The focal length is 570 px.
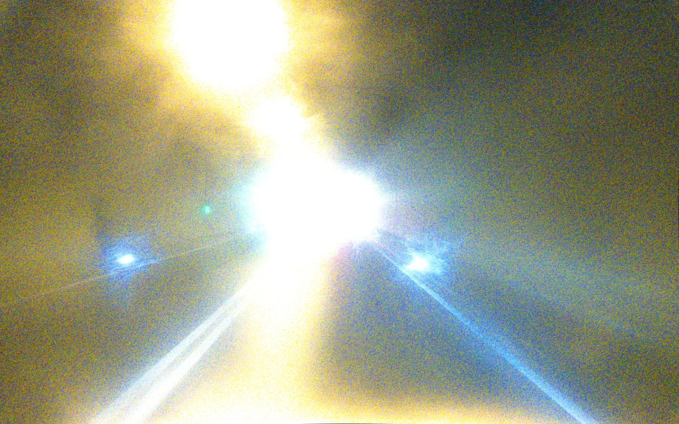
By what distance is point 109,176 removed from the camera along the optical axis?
17486 millimetres

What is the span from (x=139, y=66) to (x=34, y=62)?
259 cm

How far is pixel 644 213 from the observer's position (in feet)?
22.2

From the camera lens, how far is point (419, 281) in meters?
13.3

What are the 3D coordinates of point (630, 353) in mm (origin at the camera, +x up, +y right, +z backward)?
(-1450, 2985, -5977)

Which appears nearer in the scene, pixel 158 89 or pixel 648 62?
pixel 648 62

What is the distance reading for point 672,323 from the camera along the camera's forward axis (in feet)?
19.4

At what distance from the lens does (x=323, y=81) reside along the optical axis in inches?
637

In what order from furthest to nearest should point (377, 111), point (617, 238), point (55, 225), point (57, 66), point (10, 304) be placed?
point (377, 111)
point (55, 225)
point (57, 66)
point (10, 304)
point (617, 238)

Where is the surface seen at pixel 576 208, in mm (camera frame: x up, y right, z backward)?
(-8, 3502, -8650)

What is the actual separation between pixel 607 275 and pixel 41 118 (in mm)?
11935

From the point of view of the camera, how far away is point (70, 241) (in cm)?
1450

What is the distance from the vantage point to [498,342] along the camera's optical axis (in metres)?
7.14

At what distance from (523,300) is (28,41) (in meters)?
10.4

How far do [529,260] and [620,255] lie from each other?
296 cm

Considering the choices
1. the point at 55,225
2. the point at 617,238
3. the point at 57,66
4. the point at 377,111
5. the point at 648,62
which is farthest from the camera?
the point at 377,111

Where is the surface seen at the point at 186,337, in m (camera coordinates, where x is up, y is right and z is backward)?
(-1.45, -1.86, -6.72)

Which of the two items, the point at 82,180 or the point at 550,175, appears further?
the point at 82,180

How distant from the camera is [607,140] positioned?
7.59 meters

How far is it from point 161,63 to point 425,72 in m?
6.64

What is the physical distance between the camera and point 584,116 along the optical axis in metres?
8.28

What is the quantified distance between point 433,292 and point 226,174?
25794mm

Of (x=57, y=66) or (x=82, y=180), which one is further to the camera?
(x=82, y=180)
